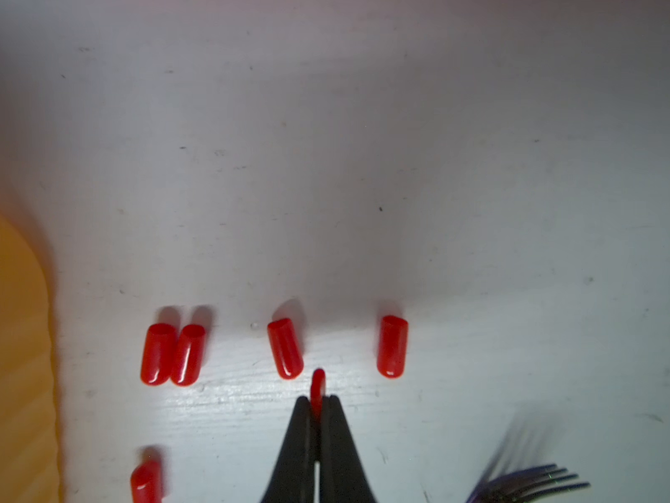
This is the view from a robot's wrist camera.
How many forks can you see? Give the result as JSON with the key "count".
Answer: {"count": 1}
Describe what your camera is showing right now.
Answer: Several small red cylindrical pieces lie on a scuffed white surface, with a yellow-orange object at the left edge, part of a fork at the lower right and dark gripper jaws at the bottom.
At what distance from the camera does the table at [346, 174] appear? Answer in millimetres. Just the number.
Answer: 122
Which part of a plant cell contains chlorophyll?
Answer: The chloroplasts
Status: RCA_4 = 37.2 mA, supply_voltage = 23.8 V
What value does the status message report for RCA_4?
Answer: RCA_4 is reported as 37.2 mA.
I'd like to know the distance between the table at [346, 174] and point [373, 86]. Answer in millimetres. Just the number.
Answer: 35
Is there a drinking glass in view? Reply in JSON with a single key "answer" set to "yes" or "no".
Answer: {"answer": "no"}
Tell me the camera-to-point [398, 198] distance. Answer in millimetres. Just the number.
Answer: 125
